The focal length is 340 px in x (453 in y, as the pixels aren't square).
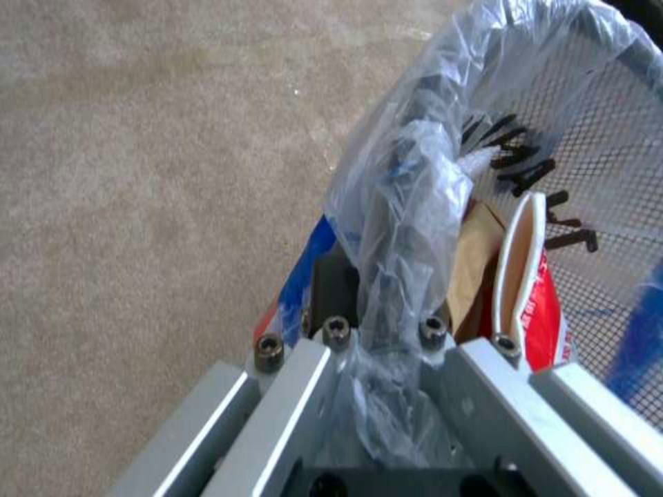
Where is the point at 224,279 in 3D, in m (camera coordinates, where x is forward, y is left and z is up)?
(0.441, 0.138, -0.034)

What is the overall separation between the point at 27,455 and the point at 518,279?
425 mm

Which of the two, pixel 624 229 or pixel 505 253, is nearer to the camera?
pixel 505 253

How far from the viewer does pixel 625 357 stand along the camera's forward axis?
0.185 m

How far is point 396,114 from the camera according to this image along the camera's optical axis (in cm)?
11.0

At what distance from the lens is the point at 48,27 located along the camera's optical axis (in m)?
0.497

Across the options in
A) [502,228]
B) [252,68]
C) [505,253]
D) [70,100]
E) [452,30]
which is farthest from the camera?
[252,68]

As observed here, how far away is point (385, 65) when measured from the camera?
796 millimetres

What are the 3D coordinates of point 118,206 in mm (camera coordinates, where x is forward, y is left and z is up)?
(426, 270, 36)

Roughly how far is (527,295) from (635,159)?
7.4 centimetres

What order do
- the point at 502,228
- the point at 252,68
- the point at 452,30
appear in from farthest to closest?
the point at 252,68 → the point at 502,228 → the point at 452,30

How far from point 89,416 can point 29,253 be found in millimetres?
157

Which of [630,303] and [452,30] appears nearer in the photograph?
[452,30]

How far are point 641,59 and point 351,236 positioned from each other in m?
0.127

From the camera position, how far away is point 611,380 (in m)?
0.188

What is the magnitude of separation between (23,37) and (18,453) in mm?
430

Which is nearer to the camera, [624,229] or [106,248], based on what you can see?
[624,229]

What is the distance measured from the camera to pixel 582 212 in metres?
0.184

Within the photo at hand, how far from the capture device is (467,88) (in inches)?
4.56

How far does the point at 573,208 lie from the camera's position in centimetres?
18.6

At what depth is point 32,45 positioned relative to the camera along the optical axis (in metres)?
0.475

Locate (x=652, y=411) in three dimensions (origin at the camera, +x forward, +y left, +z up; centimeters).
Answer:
(17.2, -16.7, -6.5)

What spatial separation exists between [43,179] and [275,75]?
386mm
